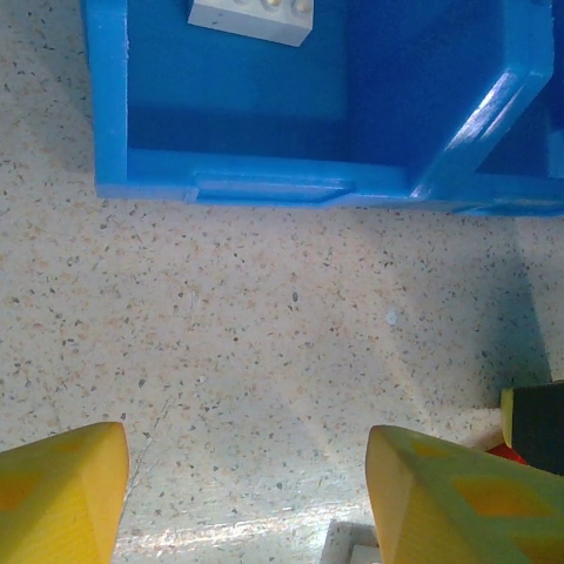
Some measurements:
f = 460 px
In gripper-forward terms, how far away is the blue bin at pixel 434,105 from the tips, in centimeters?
14.8 cm.
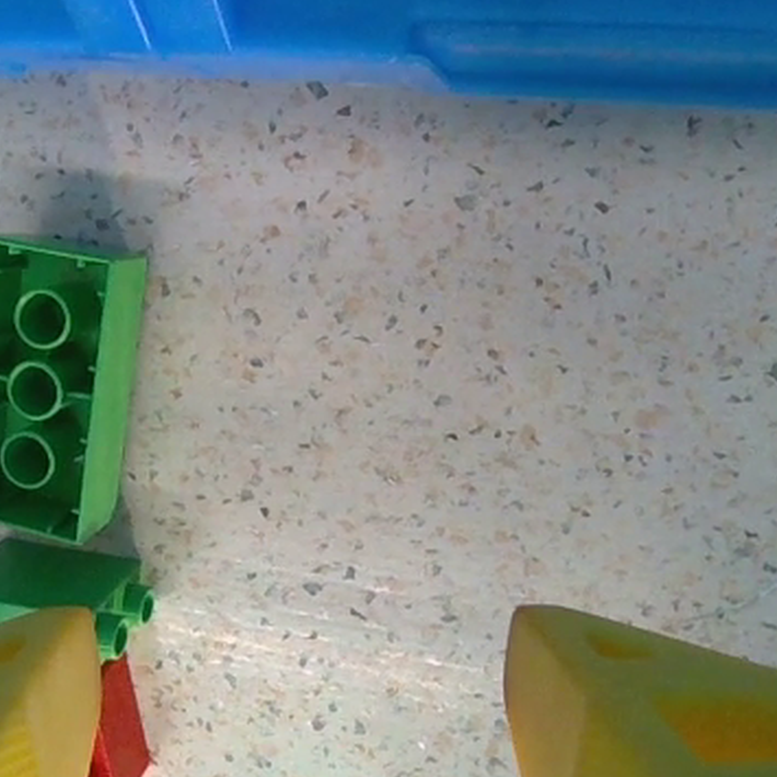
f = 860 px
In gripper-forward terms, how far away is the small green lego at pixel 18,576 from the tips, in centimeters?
8.3 cm.
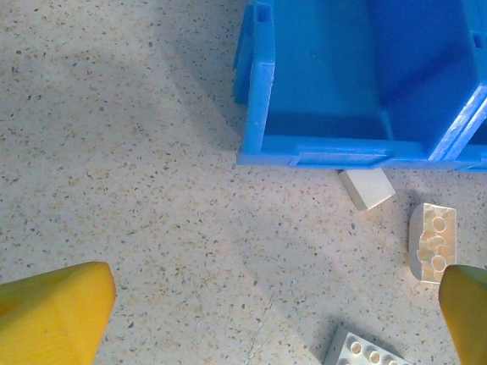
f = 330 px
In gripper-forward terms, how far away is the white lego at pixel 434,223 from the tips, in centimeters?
15.7 cm.
